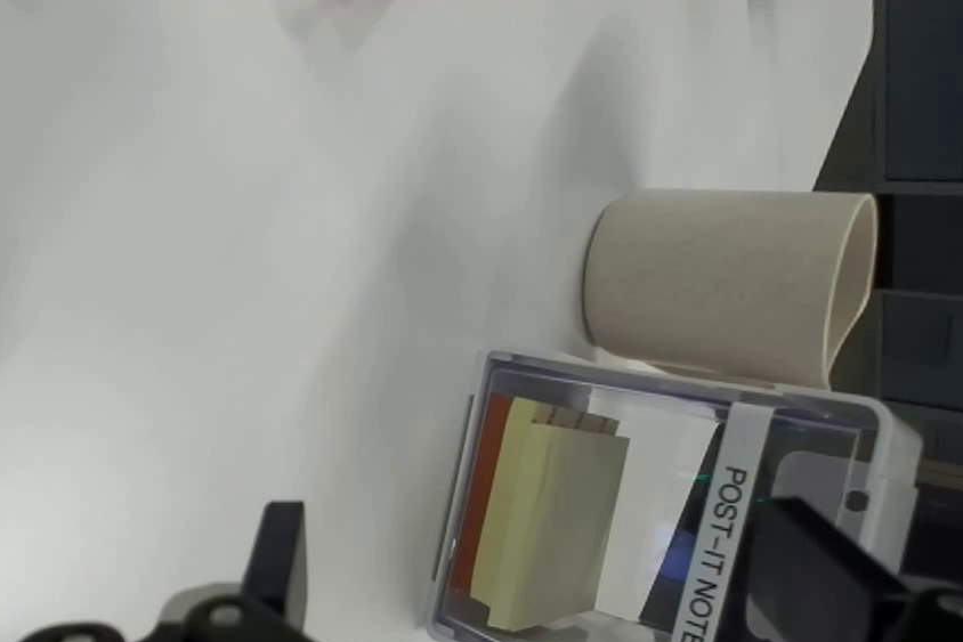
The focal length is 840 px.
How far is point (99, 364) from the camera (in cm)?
19.0
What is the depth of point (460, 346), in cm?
30.8
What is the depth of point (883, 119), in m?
3.88
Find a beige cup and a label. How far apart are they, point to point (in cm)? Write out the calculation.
Beige cup: pixel (729, 271), depth ~ 33.1 cm
Label: pixel (744, 435), depth ~ 25.4 cm
Gap in the image plane ~ 6.9 cm
Depth gap = 33.1 - 25.4 = 7.7 cm
Distance = sqrt(gap in the image plane**2 + depth gap**2) = sqrt(6.9**2 + 7.7**2) = 10.3 cm
